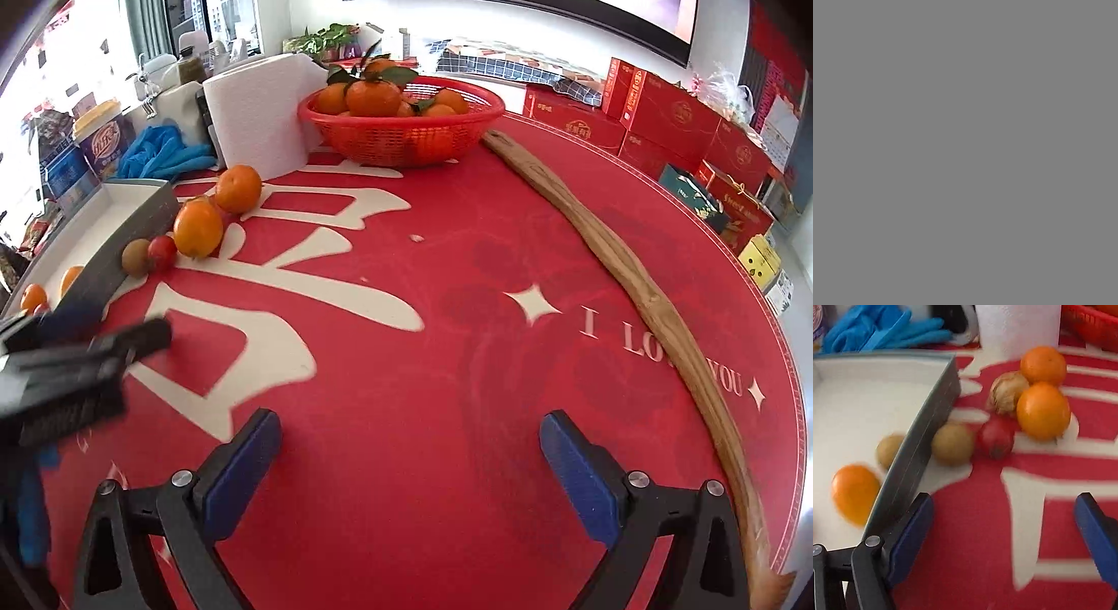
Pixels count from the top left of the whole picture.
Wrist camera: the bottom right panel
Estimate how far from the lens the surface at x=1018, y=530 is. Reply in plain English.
Roughly 11.3 centimetres.
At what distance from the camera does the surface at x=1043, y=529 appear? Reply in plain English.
The depth is 11.1 centimetres.
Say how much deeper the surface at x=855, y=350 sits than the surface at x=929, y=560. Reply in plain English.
Roughly 9.3 centimetres farther from the camera.
